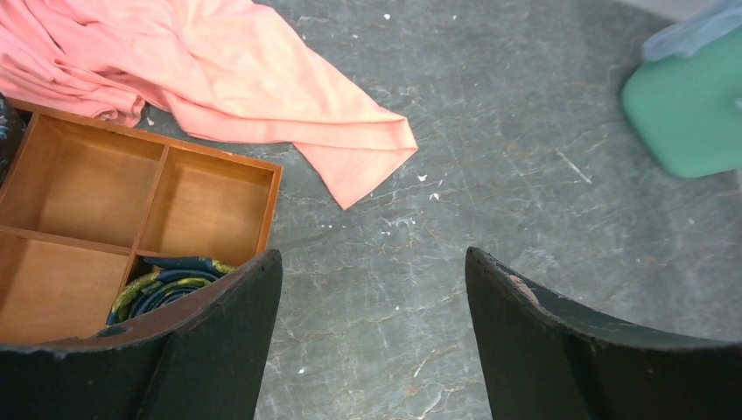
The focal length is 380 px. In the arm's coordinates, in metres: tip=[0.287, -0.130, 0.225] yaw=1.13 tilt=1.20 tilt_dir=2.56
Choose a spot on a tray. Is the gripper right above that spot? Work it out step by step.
Tray: pixel (219, 164)
Spot straight below the gripper: (292, 296)
Gap right in the image: about -0.072 m
Gap up in the image: about 0.103 m
Image right, in the arm's axes = (cos(yaw), sin(yaw)) = (cos(1.13), sin(1.13)) = (0.427, 0.904)
Image up, in the arm's axes = (-sin(yaw), cos(yaw)) = (-0.904, 0.427)
Move = gap right * image right + gap up * image up = -0.072 * (0.427, 0.904) + 0.103 * (-0.904, 0.427) = (-0.124, -0.021) m
New position = tip + move = (0.287, -0.130) + (-0.124, -0.021) = (0.163, -0.151) m
Length of the move = sqrt((-0.124)^2 + (-0.021)^2) = 0.126 m
Lined up (within 0.02 m)? 0.126 >= 0.02, so no
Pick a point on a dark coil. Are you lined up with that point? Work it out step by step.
Dark coil: pixel (162, 287)
Spot straight below the gripper: (292, 296)
Gap right in the image: about -0.098 m
Gap up in the image: about 0.000 m
Image right, in the arm's axes = (cos(yaw), sin(yaw)) = (cos(1.13), sin(1.13)) = (0.427, 0.904)
Image up, in the arm's axes = (-sin(yaw), cos(yaw)) = (-0.904, 0.427)
Move = gap right * image right + gap up * image up = -0.098 * (0.427, 0.904) + 0.000 * (-0.904, 0.427) = (-0.042, -0.089) m
New position = tip + move = (0.287, -0.130) + (-0.042, -0.089) = (0.245, -0.219) m
Length of the move = sqrt((-0.042)^2 + (-0.089)^2) = 0.098 m
Lined up (within 0.02 m)? 0.098 >= 0.02, so no
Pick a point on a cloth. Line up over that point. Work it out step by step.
Cloth: pixel (262, 79)
Spot straight below the gripper: (292, 296)
Gap right in the image: about -0.044 m
Gap up in the image: about 0.203 m
Image right, in the arm's axes = (cos(yaw), sin(yaw)) = (cos(1.13), sin(1.13)) = (0.427, 0.904)
Image up, in the arm's axes = (-sin(yaw), cos(yaw)) = (-0.904, 0.427)
Move = gap right * image right + gap up * image up = -0.044 * (0.427, 0.904) + 0.203 * (-0.904, 0.427) = (-0.202, 0.047) m
New position = tip + move = (0.287, -0.130) + (-0.202, 0.047) = (0.085, -0.083) m
Length of the move = sqrt((-0.202)^2 + 0.047^2) = 0.207 m
Lined up before the move (within 0.02 m)? 0.207 >= 0.02, so no
